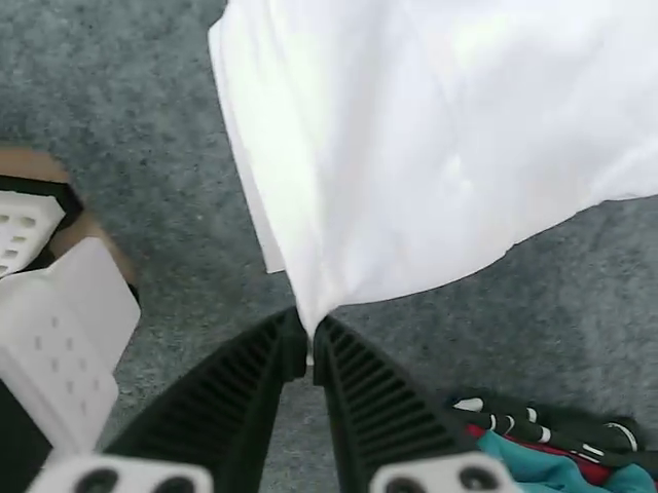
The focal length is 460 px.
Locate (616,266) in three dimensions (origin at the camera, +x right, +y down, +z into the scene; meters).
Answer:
(0.151, 0.011, 0.253)

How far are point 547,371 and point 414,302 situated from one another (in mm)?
101

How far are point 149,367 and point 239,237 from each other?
0.088 meters

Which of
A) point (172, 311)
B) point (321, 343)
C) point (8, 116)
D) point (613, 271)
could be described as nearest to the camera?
point (321, 343)

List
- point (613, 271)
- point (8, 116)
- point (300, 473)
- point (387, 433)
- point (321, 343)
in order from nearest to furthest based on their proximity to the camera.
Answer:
1. point (387, 433)
2. point (321, 343)
3. point (8, 116)
4. point (613, 271)
5. point (300, 473)

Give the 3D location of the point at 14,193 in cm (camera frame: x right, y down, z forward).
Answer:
(-13.5, -2.2, 19.3)

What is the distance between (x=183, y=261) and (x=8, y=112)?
92mm

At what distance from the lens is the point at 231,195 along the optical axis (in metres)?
0.211

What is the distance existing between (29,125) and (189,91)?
0.217 feet

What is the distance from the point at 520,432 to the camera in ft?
0.858

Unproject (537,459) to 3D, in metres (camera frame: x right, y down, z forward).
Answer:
(0.104, 0.112, 0.245)

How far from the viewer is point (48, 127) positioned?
0.190m

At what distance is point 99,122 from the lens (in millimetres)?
192

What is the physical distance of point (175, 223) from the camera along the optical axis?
21.3 centimetres

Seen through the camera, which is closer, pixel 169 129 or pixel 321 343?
pixel 321 343

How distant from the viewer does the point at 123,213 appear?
0.681ft

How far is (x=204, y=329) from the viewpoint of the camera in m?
0.237

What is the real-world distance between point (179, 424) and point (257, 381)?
2.0 cm

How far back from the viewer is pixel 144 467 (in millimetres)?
72

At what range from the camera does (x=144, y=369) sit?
24.3cm

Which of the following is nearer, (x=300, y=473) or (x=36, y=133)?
(x=36, y=133)

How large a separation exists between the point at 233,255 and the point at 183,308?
3.9 centimetres

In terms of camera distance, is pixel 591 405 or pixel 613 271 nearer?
pixel 613 271
